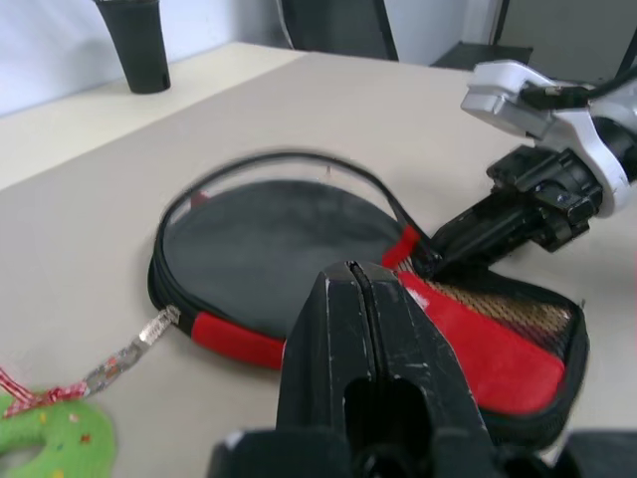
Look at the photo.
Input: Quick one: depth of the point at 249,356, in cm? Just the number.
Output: 20.7
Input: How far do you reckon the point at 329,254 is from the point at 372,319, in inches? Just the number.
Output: 7.4
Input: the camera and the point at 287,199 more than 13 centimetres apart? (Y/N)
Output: Y
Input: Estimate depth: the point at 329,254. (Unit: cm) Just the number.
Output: 25.7
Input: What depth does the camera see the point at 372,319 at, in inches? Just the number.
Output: 2.7
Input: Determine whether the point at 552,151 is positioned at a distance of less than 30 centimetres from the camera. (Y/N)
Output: Y
